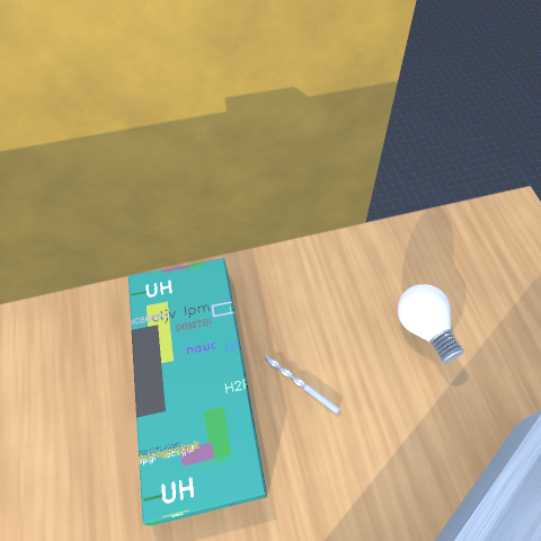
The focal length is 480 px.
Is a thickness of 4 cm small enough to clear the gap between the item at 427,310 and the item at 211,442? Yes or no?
Yes.

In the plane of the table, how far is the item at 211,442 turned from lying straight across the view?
79°.

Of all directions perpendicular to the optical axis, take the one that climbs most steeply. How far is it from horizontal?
30°.

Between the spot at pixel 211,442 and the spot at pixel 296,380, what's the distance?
6 cm.

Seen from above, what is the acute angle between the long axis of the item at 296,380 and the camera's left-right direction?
39°.

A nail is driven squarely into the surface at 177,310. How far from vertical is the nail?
0°.

